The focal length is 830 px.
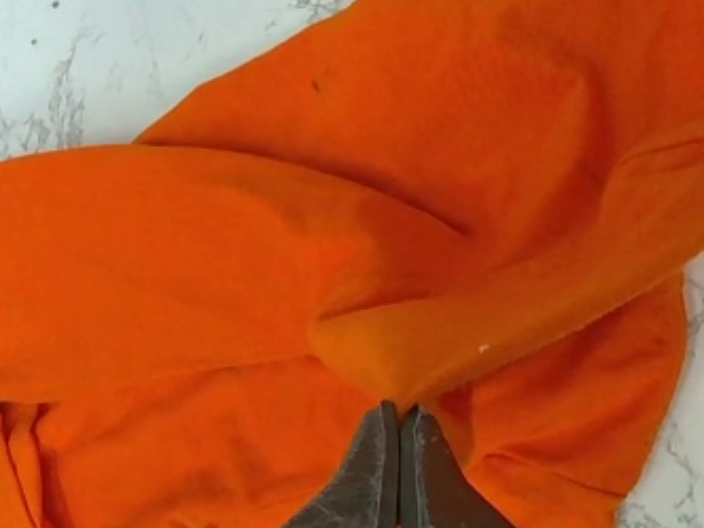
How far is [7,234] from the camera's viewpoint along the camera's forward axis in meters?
0.401

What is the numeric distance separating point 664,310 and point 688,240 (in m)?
0.042

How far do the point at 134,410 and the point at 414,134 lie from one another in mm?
192

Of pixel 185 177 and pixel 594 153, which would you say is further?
pixel 185 177

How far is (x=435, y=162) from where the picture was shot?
12.77 inches

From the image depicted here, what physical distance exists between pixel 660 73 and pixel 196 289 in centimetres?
20.6

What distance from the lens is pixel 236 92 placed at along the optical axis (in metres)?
0.369

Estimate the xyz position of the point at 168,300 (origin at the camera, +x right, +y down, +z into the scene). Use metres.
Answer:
(-0.080, 0.016, 0.372)

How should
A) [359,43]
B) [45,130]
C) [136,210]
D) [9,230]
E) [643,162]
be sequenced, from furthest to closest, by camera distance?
[45,130] → [9,230] → [136,210] → [359,43] → [643,162]

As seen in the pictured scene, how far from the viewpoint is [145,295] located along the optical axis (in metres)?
0.377

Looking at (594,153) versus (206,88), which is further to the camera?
(206,88)

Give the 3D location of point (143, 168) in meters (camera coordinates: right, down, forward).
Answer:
(-0.090, -0.041, 0.369)

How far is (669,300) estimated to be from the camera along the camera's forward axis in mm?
288

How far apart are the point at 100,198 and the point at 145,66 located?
73 millimetres

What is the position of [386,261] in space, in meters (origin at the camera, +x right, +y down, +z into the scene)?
(0.013, 0.000, 0.304)

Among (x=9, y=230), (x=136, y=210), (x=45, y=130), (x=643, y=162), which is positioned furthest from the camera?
(x=45, y=130)

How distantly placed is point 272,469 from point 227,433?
1.11 inches

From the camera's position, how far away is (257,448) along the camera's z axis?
37.3 cm

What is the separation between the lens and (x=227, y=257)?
1.148 ft

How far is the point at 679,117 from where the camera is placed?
0.933ft

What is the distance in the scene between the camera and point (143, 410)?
0.400 m

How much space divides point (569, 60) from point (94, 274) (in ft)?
0.754
